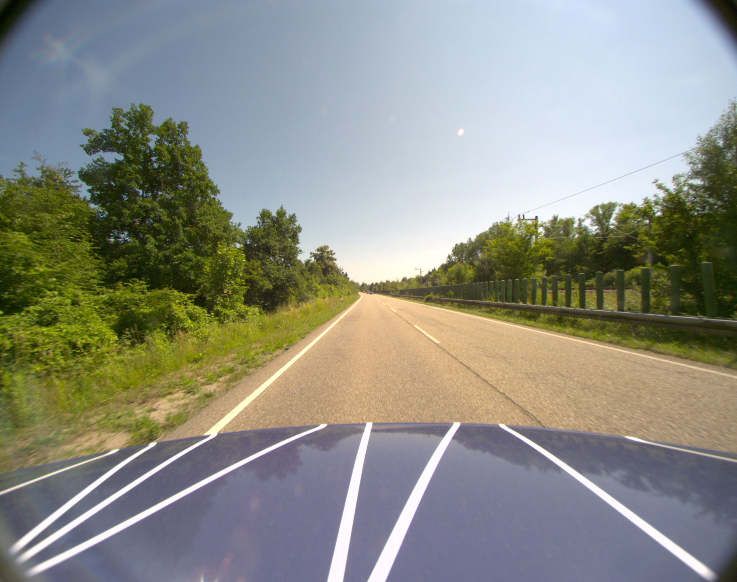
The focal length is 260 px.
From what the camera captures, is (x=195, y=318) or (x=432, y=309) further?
(x=432, y=309)

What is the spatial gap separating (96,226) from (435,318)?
23392 millimetres

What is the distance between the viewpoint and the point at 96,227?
1794 cm

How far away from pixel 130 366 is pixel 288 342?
157 inches

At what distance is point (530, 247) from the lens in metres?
19.0

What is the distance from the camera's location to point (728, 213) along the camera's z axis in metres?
8.00

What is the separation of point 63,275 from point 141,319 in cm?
177

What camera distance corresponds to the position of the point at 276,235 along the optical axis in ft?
119

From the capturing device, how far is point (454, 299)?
2207cm

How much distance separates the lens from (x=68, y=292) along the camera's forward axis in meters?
5.88

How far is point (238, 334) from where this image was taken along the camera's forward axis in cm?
914

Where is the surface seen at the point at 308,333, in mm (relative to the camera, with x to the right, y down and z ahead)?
(-2631, 1689, 11131)

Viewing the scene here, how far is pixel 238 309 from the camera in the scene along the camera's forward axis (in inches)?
474

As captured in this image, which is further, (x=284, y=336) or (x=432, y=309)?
(x=432, y=309)

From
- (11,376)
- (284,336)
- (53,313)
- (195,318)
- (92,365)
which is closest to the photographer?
(11,376)

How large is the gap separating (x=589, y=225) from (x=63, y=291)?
96969mm

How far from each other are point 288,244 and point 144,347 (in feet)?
109

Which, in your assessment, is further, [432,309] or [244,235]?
[244,235]

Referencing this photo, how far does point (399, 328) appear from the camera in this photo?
1156 centimetres

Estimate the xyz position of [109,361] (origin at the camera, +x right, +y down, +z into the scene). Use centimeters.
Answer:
(-570, 148, 567)

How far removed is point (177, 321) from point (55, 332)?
2669mm

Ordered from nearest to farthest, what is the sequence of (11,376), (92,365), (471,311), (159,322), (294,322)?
1. (11,376)
2. (92,365)
3. (159,322)
4. (294,322)
5. (471,311)

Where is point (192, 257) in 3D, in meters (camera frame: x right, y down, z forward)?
(-13.01, -2.64, 19.03)
